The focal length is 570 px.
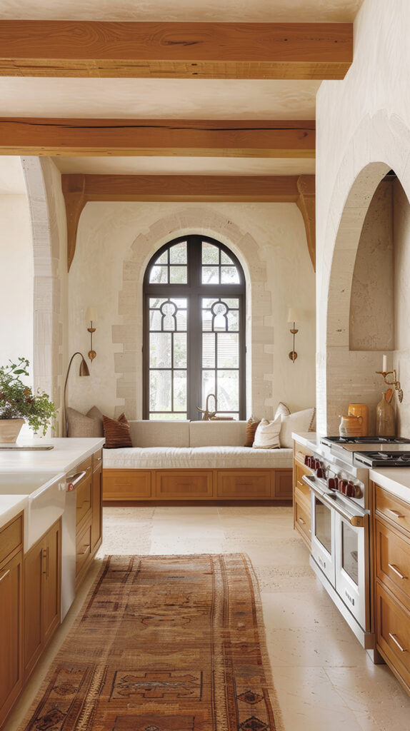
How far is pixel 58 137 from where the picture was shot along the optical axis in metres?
4.66

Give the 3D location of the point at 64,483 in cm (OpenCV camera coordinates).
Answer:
(-69, 58, 281)

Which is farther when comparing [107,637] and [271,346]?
[271,346]

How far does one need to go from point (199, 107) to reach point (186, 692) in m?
3.90

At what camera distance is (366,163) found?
296 centimetres

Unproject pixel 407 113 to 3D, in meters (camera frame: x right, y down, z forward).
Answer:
(0.83, -1.03, 2.34)

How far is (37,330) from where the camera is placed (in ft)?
19.3

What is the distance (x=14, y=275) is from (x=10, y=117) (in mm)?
2573

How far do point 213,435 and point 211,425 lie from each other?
12 centimetres

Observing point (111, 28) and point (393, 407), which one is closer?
point (111, 28)

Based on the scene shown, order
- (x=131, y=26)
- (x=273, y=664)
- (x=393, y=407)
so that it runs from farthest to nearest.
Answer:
1. (x=393, y=407)
2. (x=131, y=26)
3. (x=273, y=664)

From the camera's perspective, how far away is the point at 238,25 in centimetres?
317

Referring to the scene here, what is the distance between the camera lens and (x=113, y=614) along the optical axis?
3.13 m

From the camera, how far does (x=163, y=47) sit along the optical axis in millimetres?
3166

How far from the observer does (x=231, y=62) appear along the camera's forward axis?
3199mm

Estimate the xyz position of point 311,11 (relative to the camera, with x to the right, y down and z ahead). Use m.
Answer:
(0.58, -1.94, 3.13)

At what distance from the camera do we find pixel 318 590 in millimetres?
3492

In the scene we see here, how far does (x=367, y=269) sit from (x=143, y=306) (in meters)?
3.40

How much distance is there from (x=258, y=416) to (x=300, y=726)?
4.46 m

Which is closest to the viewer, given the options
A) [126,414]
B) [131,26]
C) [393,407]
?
[131,26]

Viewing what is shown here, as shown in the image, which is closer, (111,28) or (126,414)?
(111,28)

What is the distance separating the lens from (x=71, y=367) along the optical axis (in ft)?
21.2

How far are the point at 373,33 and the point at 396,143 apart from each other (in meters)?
0.80
